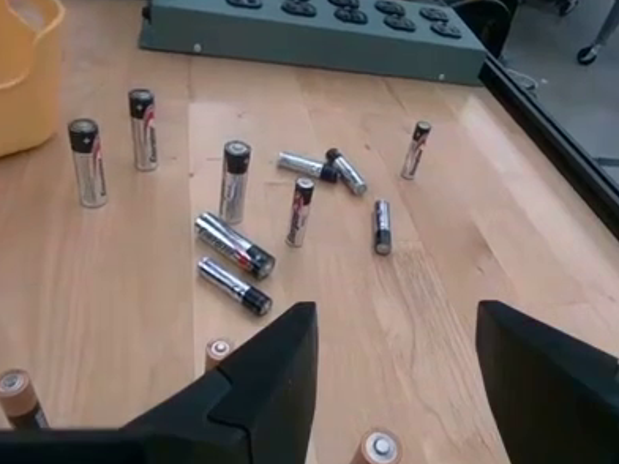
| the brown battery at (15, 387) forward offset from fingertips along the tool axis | 4 cm |
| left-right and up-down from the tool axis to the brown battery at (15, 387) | left by 12 cm / down by 5 cm |
